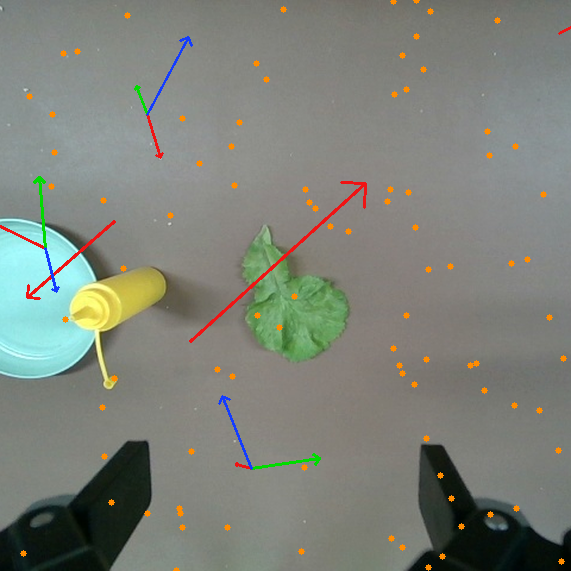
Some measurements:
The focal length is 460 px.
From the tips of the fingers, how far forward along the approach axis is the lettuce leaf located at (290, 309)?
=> About 40.4 centimeters, forward only.
